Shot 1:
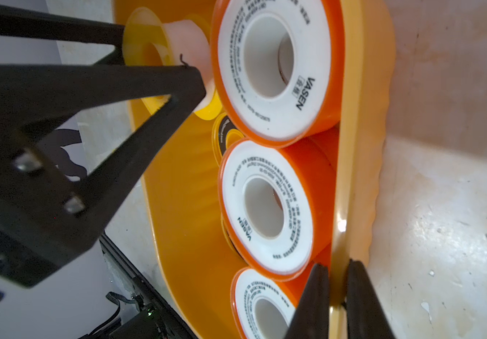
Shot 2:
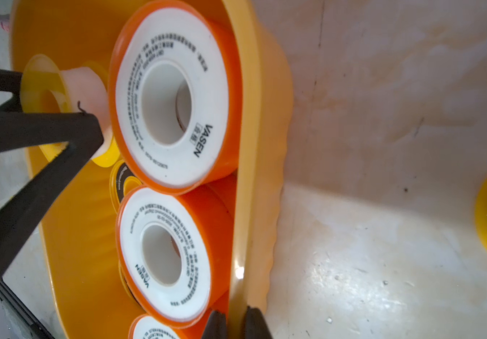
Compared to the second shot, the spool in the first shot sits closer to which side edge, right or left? right
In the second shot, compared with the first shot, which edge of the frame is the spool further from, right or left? right
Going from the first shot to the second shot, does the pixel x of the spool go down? yes
